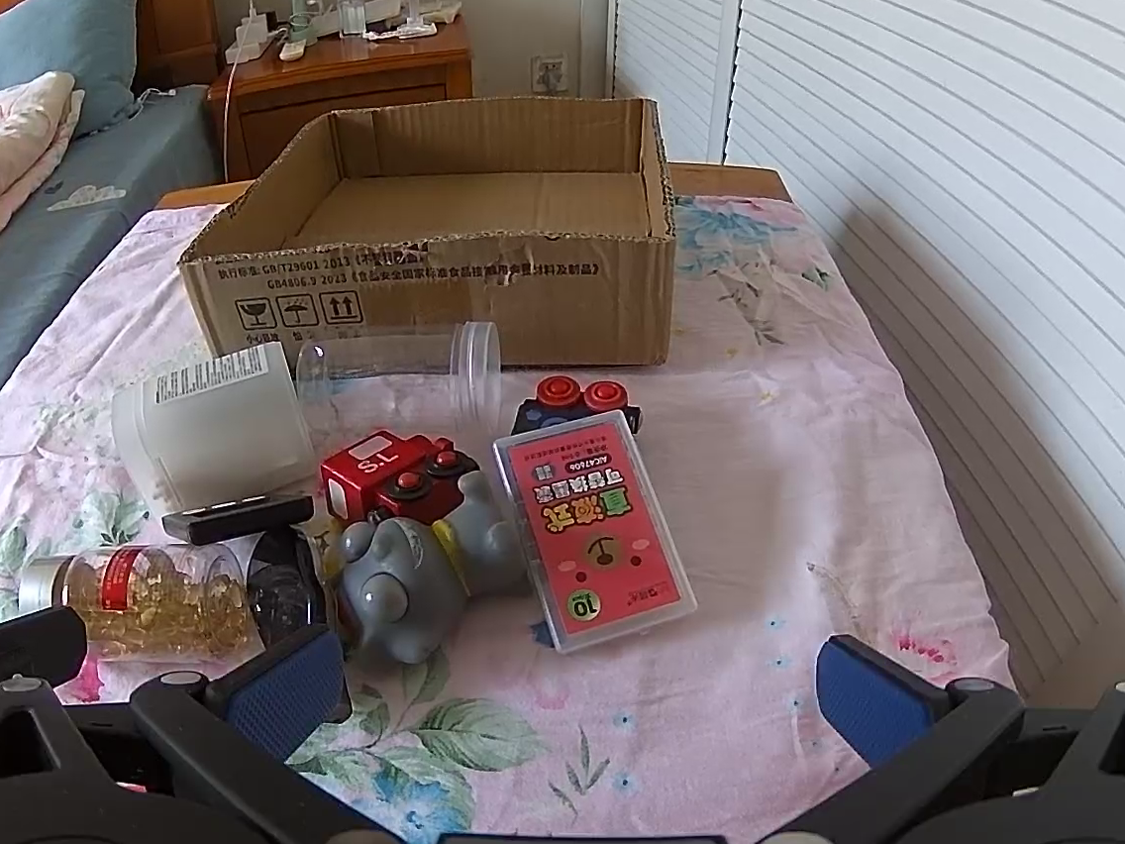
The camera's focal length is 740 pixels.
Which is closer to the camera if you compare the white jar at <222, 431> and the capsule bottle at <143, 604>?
the capsule bottle
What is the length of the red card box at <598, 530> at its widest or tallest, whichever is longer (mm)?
about 88 mm
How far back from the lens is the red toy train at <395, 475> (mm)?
about 296 mm
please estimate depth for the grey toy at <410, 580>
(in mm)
about 250 mm
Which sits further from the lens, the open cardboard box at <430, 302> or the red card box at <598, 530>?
the open cardboard box
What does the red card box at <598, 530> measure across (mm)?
about 53 mm
